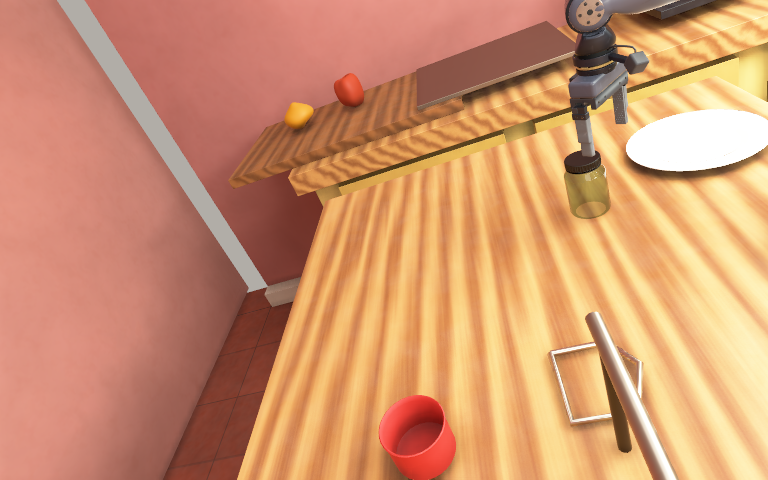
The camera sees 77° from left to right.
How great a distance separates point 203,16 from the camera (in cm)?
209.4

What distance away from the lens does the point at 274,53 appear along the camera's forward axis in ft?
7.098

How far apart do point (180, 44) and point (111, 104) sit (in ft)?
1.848

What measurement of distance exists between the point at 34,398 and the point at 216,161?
1.288 meters

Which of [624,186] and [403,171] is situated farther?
[403,171]

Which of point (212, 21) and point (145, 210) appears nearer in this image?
point (212, 21)

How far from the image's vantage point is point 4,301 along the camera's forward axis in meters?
1.664

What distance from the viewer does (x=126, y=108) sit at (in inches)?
99.51

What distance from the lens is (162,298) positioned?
2.394m

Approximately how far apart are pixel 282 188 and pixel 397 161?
3.440 ft

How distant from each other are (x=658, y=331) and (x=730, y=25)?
3.875 ft

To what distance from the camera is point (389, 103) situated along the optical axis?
6.094 ft

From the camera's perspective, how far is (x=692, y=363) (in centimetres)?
63.8

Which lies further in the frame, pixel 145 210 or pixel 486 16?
pixel 145 210

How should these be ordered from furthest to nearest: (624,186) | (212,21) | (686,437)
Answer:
1. (212,21)
2. (624,186)
3. (686,437)

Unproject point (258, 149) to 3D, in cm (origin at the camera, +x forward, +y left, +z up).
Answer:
(201.0, 52.0, 37.5)

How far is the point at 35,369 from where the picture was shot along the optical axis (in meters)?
1.700

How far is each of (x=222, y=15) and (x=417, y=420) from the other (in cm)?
199.3

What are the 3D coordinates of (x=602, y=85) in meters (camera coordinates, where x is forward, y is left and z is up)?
(0.802, -0.361, 0.255)

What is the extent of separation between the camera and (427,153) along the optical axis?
1639 millimetres

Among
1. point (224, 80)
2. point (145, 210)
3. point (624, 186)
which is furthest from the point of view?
point (145, 210)

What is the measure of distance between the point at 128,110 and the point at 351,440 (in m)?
2.422

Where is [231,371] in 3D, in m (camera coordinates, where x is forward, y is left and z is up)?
(2.531, 0.795, -0.686)
